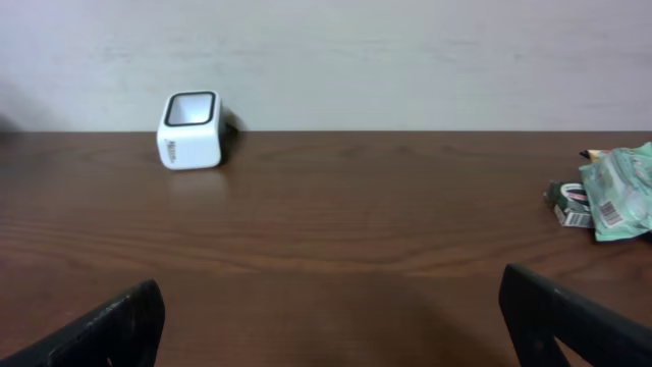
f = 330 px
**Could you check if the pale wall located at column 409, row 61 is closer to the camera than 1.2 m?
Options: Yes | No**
Yes

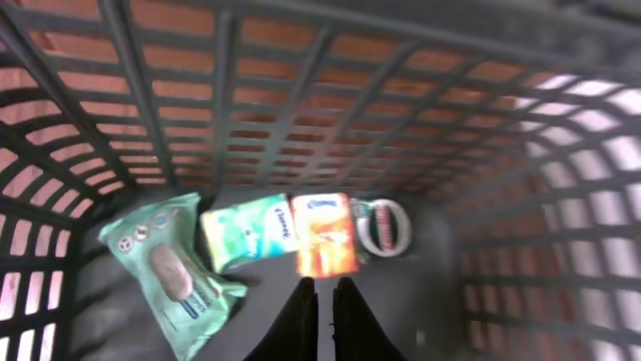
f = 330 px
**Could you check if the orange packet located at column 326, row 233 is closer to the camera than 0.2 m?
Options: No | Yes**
No

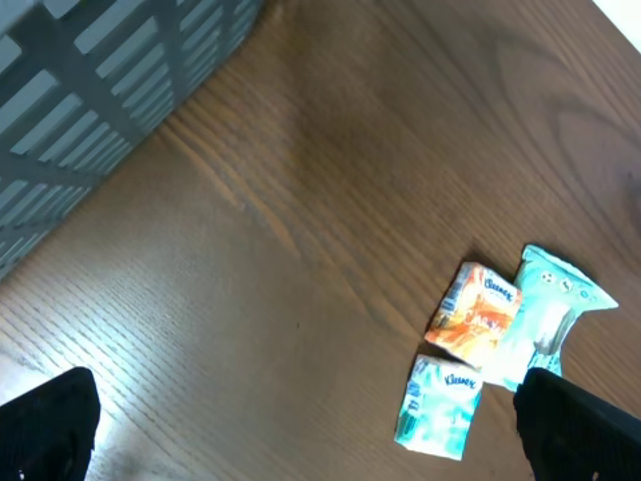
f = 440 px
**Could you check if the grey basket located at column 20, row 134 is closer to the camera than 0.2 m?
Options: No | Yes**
Yes

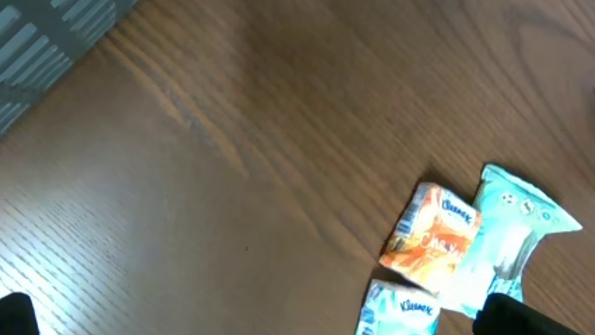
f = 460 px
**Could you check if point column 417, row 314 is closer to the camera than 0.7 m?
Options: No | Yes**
Yes

